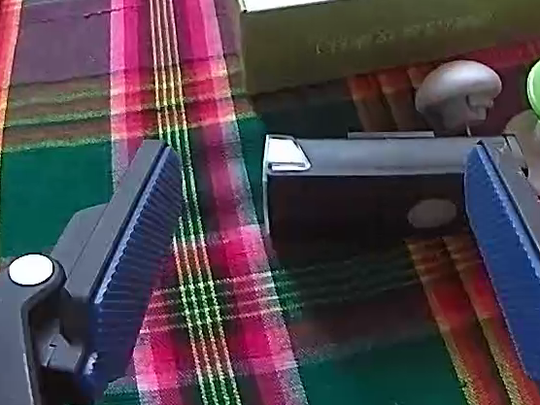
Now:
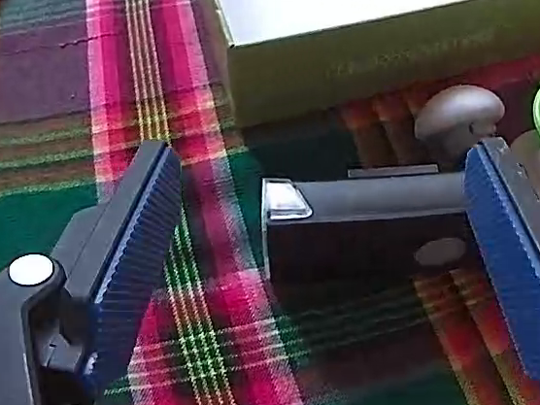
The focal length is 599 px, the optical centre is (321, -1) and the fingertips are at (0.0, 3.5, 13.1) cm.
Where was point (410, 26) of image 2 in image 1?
[416, 3]
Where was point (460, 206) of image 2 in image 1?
[452, 171]
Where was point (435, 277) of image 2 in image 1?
[428, 241]
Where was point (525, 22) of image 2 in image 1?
[528, 7]
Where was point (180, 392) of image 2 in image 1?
[176, 338]
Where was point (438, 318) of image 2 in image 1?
[429, 280]
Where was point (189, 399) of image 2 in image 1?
[185, 345]
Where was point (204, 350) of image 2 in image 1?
[202, 298]
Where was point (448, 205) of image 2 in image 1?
[440, 166]
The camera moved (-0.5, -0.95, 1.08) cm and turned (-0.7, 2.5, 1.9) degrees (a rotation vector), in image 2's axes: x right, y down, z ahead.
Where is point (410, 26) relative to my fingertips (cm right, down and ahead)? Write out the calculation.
Same point in image 1: (416, 3)
Lens distortion: small
Without the rotation = (416, 3) rotated by (0.7, -2.5, -1.9) degrees = (389, -7)
Disparity in y = -7 - 26 = -33 px
Pixels from centre = -7 - (-1) = -6 px
Depth = (focal length * move down - pixels from centre * move ahead) / disparity = (599 * (-0.95) - (-6) * 1.08) / (-33) = (-569.05 - (-6.48)) / (-33) = -562.57 / (-33) = 17.0 cm
Right of the camera = (x - centre x) * depth / focal length = (410 - 321) * 17.0 / 599 = 2.5 cm
Down from the camera = (y - centre y) * depth / focal length = (26 - (-1)) * 17.0 / 599 = 0.8 cm
Offset = (right, down, depth) - fingertips = (2.5, 0.8, 17.0) - (0.0, 3.5, 13.1) = (2.5, -2.7, 3.9) cm
Between the fingers? no
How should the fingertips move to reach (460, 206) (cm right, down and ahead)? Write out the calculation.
Same point in image 1: (452, 171)
Lens distortion: too large to triangulate
Depth ~ 12.9 cm
Right of the camera ~ 3.2 cm
Down from the camera ~ 4.7 cm
Offset = (right, down, depth) - fingertips = (3.2, 4.7, 12.9) - (0.0, 3.5, 13.1) = (3.2, 1.2, -0.2) cm
Between the fingers? maybe
